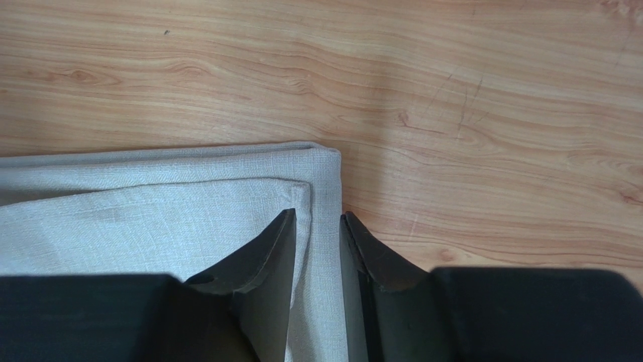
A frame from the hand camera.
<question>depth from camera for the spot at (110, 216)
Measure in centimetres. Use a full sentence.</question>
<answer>The spot at (110, 216) has a depth from the camera of 18.9 cm.</answer>
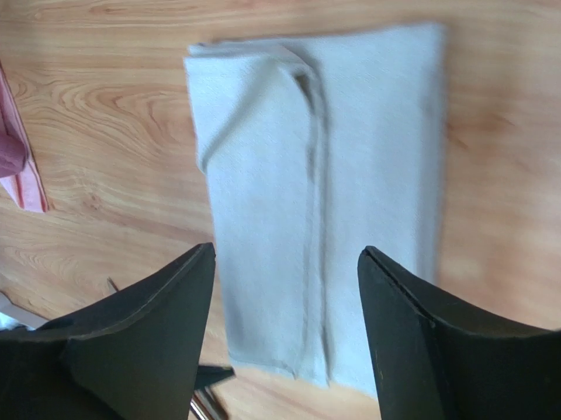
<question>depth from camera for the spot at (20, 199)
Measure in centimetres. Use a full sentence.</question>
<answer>The spot at (20, 199) has a depth from the camera of 43.0 cm.</answer>
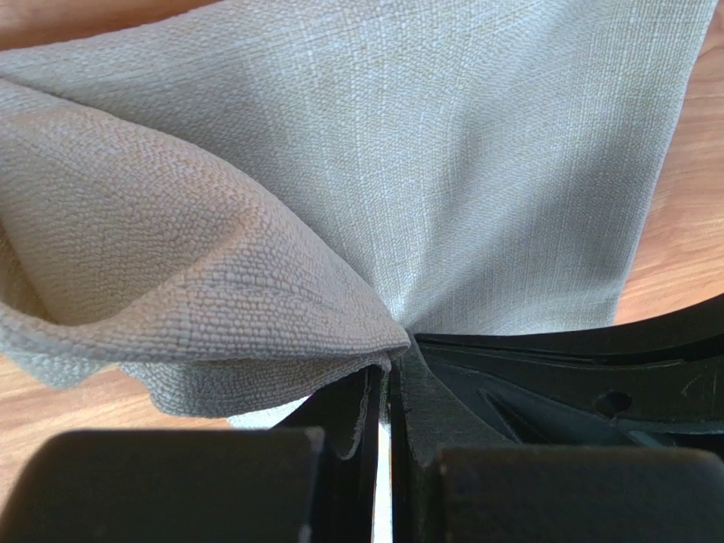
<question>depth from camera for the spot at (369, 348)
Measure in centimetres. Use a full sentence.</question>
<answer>The spot at (369, 348) has a depth from the camera of 11.1 cm.</answer>
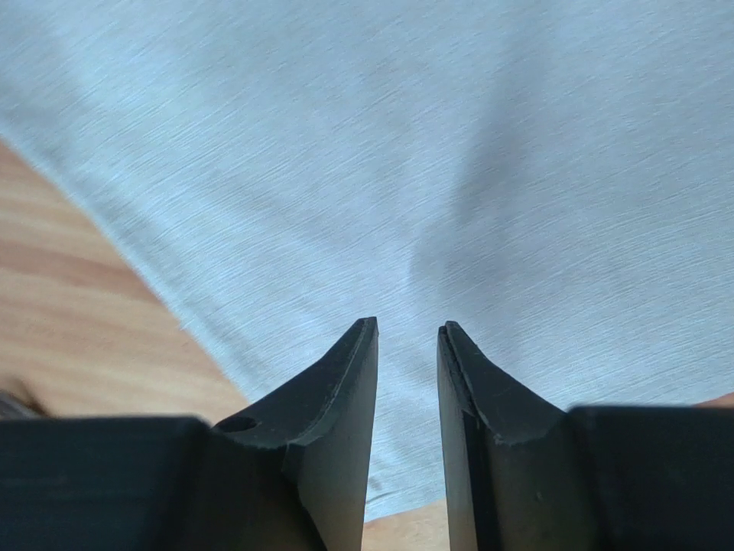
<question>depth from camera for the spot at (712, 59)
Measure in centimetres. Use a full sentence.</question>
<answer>The spot at (712, 59) has a depth from the camera of 13.0 cm.</answer>
